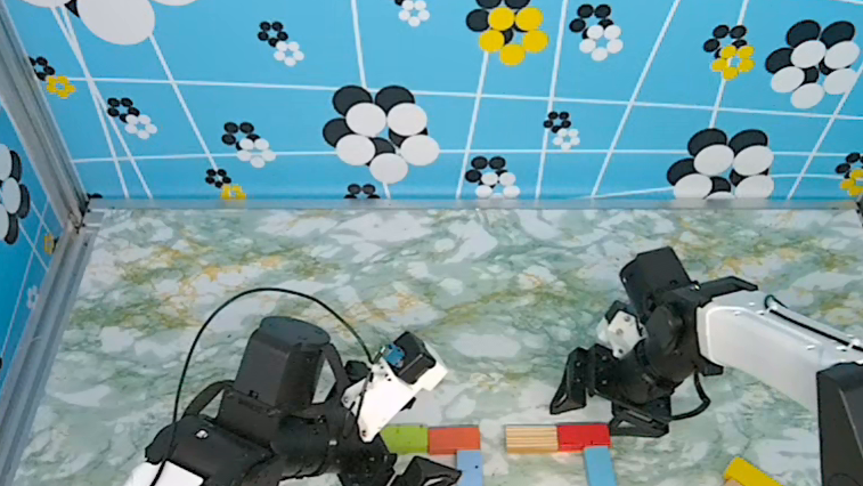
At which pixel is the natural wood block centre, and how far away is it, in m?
(522, 439), 0.981 m
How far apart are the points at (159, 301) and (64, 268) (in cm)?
19.0
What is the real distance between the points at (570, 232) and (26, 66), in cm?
75.7
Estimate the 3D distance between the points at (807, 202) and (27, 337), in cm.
112.2
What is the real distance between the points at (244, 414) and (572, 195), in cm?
76.1
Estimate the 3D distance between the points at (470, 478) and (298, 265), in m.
0.395
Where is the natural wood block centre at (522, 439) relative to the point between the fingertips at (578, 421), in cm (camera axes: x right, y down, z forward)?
-6.6, 2.1, -0.2
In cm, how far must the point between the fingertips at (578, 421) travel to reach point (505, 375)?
11.0
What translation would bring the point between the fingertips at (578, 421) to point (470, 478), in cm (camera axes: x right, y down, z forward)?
-12.9, 5.8, -3.5
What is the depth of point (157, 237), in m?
1.197
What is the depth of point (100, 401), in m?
1.025
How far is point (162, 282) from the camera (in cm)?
114.2
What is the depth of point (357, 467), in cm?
71.5
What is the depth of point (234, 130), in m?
1.173
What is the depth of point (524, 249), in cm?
117.9
